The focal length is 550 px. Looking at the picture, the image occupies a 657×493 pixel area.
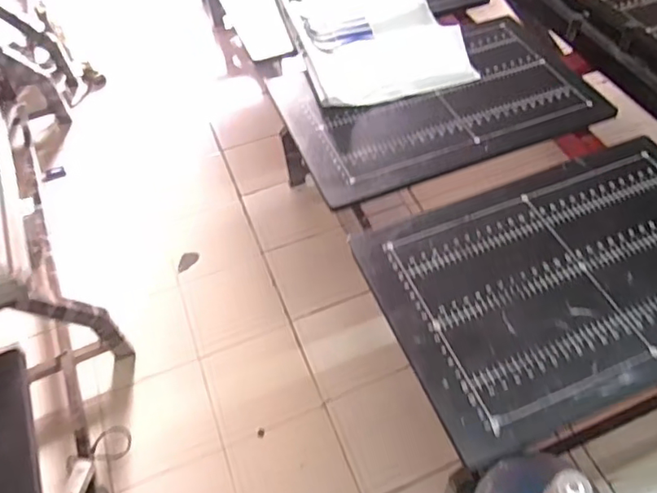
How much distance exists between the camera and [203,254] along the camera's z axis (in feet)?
7.055

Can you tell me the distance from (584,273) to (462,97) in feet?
1.571

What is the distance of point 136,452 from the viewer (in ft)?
5.345

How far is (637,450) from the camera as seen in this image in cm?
146.0

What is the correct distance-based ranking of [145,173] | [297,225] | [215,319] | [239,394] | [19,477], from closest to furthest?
[19,477], [239,394], [215,319], [297,225], [145,173]

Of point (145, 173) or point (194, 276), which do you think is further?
point (145, 173)

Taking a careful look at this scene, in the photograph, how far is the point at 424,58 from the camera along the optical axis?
3.999ft

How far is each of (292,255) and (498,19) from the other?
1119mm

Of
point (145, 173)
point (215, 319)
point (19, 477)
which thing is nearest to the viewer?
point (19, 477)

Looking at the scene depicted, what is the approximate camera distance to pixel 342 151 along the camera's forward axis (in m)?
1.050

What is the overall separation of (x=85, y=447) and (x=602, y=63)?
164.2 centimetres

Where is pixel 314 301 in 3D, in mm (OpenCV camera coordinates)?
(-47, 197, 1951)

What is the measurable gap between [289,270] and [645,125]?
4.335 ft

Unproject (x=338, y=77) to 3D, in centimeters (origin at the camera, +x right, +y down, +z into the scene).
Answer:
(2.2, -35.5, 116.2)

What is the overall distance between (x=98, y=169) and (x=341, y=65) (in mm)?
1708

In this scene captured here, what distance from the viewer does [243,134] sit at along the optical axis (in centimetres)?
261.3

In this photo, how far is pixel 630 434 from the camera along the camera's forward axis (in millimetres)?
1474

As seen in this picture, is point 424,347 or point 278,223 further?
point 278,223

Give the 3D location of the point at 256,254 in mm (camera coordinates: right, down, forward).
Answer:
(-271, 32, 2132)

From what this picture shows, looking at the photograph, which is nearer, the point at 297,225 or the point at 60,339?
the point at 60,339

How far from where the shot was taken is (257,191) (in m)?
2.357

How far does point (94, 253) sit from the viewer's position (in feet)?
6.917

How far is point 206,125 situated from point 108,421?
152.7cm
